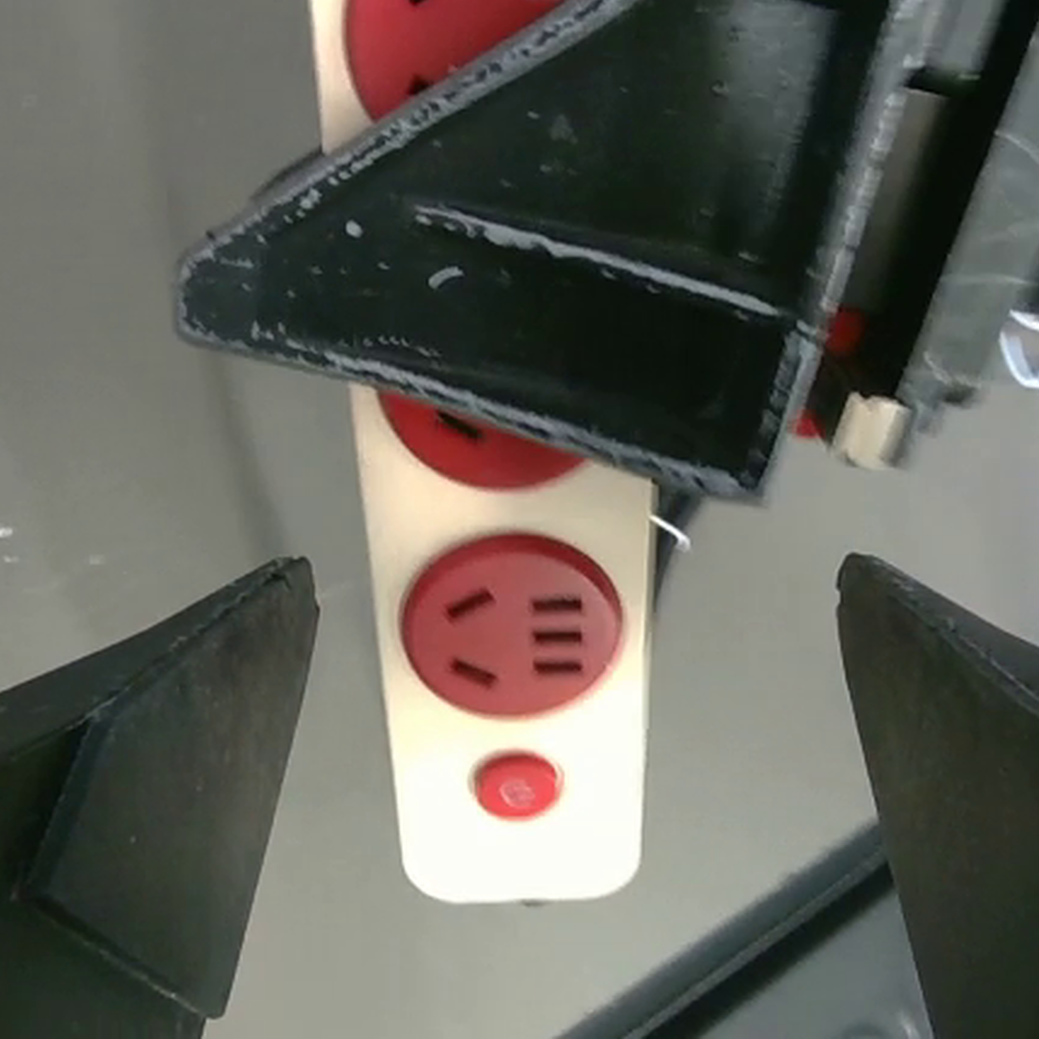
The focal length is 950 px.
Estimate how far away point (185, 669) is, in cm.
10.3
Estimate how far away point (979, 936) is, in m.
0.10
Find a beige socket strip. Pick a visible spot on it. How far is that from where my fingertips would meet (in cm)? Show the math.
Where the fingertips would meet: pixel (573, 581), depth ≈ 14.9 cm
Beige socket strip: pixel (572, 851), depth ≈ 17.5 cm
Forward = object depth − fingertip depth = 17.5 − 14.9 = 2.6 cm
Right of the fingertips ≈ 0.0 cm
Down from the fingertips ≈ 5.4 cm
Total distance = √(forward² + right² + down²) = √(2.6² + 0.0² + 5.4²) = 6.0 cm
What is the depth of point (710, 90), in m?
0.11
